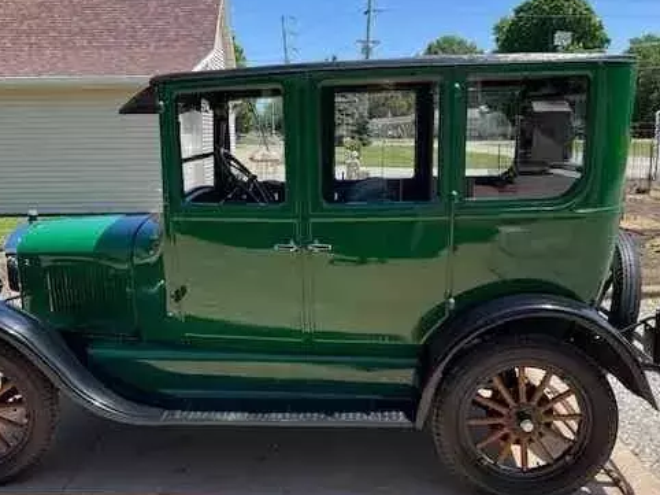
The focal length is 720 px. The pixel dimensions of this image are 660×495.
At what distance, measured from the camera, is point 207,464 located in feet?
12.6

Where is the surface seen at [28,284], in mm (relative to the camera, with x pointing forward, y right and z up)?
(3929, -1685, -206)

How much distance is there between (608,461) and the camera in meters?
3.89

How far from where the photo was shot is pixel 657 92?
2599 inches

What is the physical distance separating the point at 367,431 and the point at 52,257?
2101 millimetres

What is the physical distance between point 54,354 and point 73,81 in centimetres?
1041

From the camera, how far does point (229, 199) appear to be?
369 centimetres

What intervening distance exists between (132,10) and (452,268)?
13.6 metres

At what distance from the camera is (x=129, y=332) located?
388 centimetres

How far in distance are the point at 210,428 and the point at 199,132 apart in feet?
5.89

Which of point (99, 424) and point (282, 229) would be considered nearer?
point (282, 229)

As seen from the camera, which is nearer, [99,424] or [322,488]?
[322,488]

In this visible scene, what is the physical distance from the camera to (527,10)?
80.3 meters

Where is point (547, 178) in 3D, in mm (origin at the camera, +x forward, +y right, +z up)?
(3483, 1037, 326)

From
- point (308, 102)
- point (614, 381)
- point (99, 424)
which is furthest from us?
point (614, 381)

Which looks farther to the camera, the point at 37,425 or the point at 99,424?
the point at 99,424

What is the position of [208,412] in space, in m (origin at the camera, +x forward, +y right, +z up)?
(3.59, -0.62, -0.83)

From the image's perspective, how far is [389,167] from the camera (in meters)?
3.84

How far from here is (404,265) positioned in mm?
3505

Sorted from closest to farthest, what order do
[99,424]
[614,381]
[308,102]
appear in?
[308,102]
[99,424]
[614,381]

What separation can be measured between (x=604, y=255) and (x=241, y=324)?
1.83 meters

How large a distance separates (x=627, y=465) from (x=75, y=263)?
10.4 feet

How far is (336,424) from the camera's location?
3.48m
